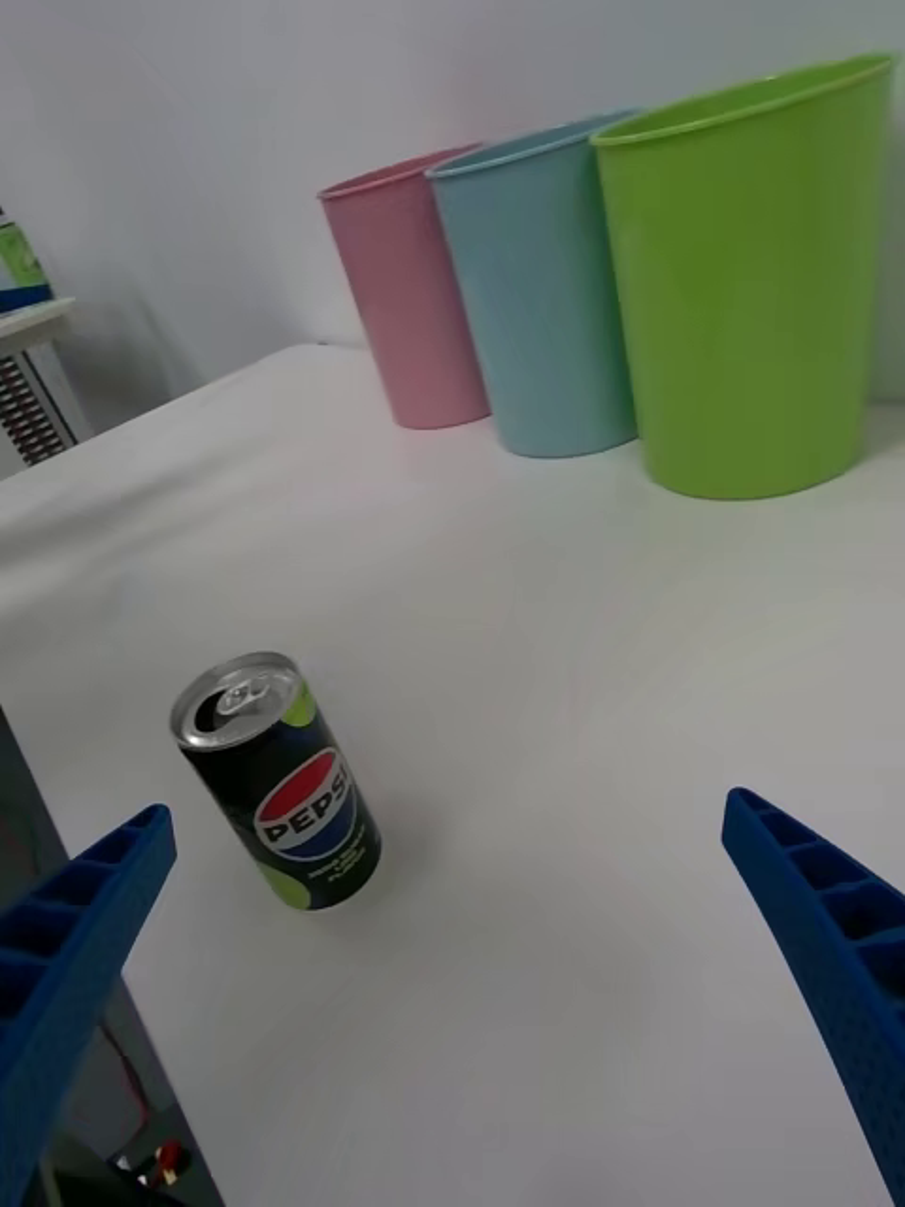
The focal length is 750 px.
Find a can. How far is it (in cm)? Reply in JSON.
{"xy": [279, 779], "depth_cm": 27.1}
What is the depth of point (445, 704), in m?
0.398
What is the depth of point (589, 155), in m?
0.477
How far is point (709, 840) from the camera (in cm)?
29.2
